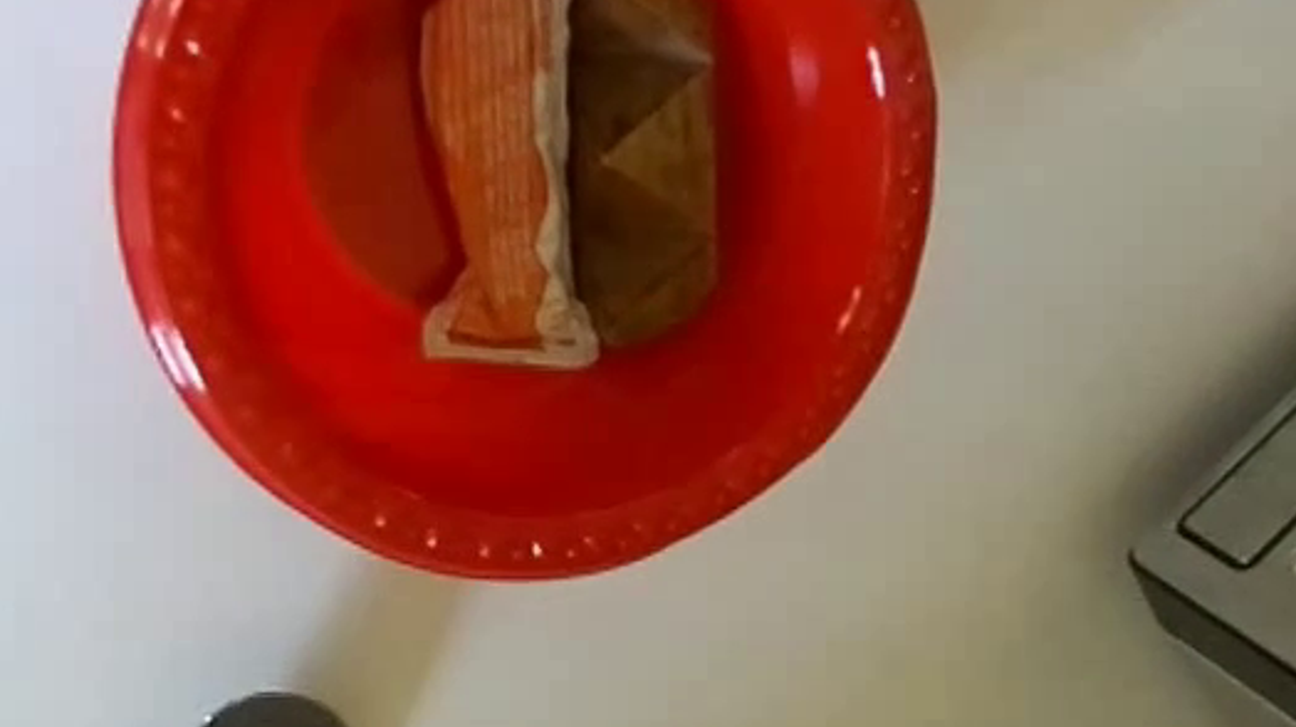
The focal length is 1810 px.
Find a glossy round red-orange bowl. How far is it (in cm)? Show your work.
Pixel: (508, 473)
Endpoints: (115, 148), (933, 148)
Apparent size = 933 − 115 = 818 px
Physical size ≈ 14.5 cm
Depth = focal length × physical size ÷ apparent size = 1810 × 14.5 ÷ 818 = 32.1 cm
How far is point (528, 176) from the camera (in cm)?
34.9
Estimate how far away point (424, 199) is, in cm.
35.4
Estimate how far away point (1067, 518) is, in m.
0.471
